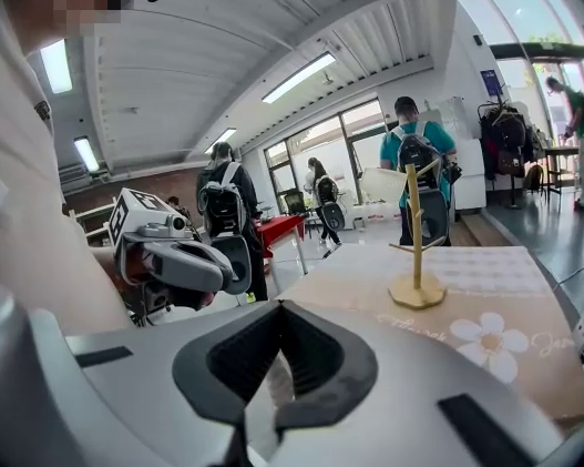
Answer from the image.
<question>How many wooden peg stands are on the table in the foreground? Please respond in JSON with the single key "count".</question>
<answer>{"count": 1}</answer>
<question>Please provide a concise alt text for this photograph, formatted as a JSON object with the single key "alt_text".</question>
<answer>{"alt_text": "Wrist-level view of a gripper facing a table with a small wooden stand, while people wearing backpacks stand in a bright room behind it."}</answer>
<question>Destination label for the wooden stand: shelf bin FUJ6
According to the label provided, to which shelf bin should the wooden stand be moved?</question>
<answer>Shelf bin FUJ6</answer>
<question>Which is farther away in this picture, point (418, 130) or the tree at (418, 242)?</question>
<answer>point (418, 130)</answer>
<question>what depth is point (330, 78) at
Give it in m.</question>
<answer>2.31m</answer>
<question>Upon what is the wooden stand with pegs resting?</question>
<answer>The wooden stand is resting on a table with a floral-patterned covering.</answer>
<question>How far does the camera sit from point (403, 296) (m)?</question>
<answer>0.39m</answer>
